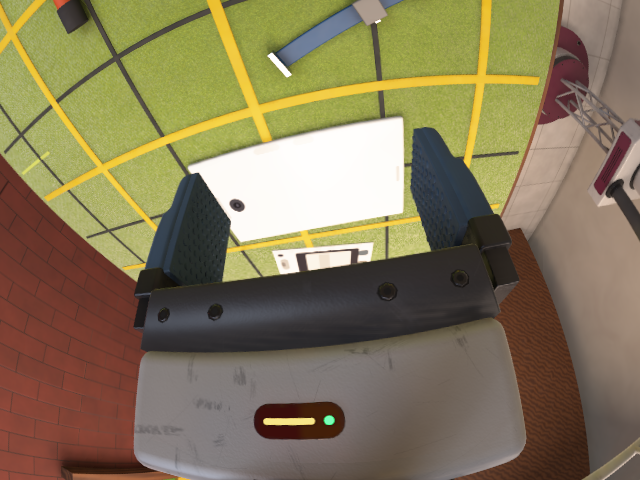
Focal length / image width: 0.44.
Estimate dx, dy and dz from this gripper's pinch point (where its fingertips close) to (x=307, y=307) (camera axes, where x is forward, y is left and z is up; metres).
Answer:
(-0.064, -0.002, -0.044)

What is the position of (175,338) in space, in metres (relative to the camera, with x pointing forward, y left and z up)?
(0.066, 0.038, -0.026)

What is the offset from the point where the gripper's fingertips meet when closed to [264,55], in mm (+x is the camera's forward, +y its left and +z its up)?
(179, 66, 208)

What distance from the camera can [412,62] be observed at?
0.321 metres

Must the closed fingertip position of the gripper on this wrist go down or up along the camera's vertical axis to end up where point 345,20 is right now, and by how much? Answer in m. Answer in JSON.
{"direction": "up", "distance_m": 0.235}

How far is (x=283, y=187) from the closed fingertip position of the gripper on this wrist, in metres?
0.374

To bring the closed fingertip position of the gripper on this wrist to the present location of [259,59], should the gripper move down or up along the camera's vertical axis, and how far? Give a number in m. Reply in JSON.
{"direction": "up", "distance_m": 0.205}

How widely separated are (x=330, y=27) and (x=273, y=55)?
0.256 feet

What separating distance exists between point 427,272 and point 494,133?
49.2cm

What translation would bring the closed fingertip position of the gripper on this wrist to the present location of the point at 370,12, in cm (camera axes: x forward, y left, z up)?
(12.0, -6.2, 23.1)

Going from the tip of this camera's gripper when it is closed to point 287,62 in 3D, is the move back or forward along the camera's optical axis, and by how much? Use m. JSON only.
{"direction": "forward", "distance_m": 0.185}

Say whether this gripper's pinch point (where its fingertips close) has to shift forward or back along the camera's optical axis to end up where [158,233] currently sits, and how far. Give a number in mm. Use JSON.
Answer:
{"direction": "back", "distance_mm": 28}

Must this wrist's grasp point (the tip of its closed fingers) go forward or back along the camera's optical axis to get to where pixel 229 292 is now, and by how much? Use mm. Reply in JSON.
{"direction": "back", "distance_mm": 57}

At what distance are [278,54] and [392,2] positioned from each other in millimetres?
157

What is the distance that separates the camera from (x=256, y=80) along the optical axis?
0.336 metres

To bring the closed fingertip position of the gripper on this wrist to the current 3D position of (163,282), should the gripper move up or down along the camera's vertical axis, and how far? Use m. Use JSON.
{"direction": "down", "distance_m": 0.043}

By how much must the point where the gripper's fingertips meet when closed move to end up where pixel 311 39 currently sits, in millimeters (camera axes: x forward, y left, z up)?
(161, 6, 218)

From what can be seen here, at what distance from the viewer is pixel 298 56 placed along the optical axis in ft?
1.009

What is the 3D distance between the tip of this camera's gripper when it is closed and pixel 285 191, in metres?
0.381

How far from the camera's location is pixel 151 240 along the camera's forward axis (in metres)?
0.603
